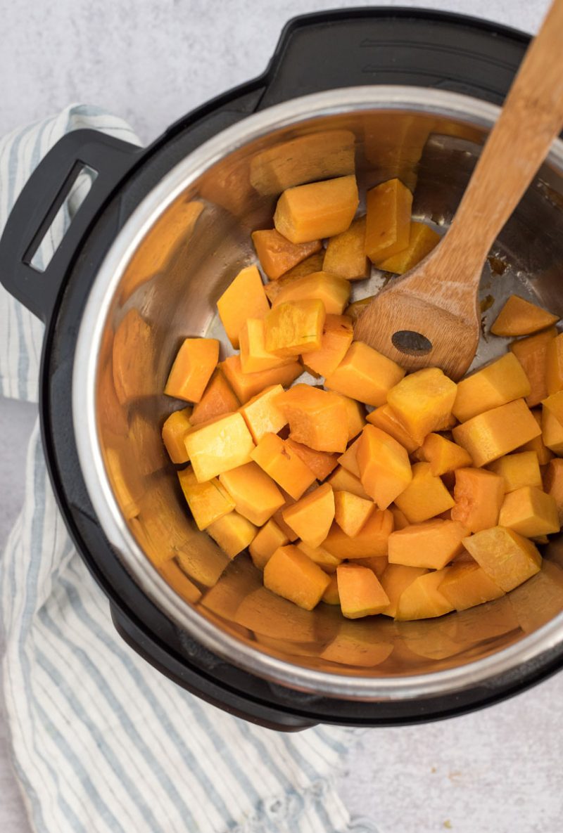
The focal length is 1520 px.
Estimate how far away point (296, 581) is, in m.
0.584
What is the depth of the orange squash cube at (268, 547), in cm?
59.2
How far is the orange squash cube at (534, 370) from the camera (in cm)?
59.3
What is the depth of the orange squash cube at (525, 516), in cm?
57.3
